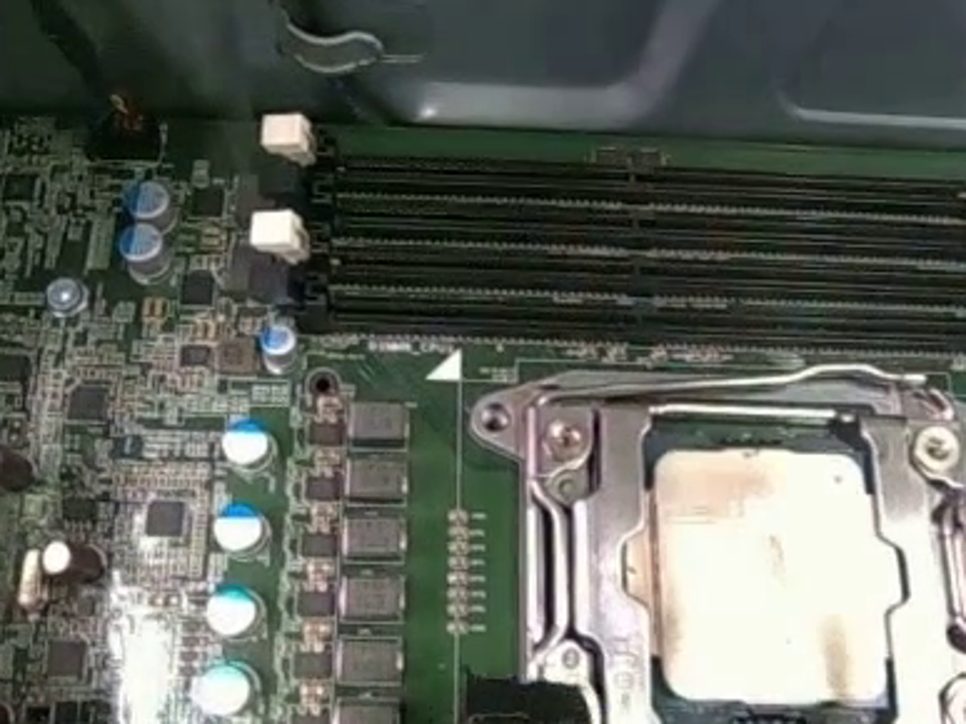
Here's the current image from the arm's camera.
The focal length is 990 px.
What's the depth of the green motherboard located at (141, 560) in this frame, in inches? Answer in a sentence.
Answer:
In camera coordinates, the green motherboard located at (141, 560) has a depth of 6.9 in.
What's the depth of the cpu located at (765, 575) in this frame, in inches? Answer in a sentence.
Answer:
In camera coordinates, the cpu located at (765, 575) has a depth of 6.8 in.
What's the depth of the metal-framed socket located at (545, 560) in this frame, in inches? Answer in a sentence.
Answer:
In camera coordinates, the metal-framed socket located at (545, 560) has a depth of 6.9 in.
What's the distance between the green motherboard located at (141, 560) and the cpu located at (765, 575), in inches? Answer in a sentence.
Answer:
The 3D distance between the green motherboard located at (141, 560) and the cpu located at (765, 575) comes to 4.3 in.
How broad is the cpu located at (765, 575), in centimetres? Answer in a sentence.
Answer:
The breadth of the cpu located at (765, 575) is about 4.9 cm.
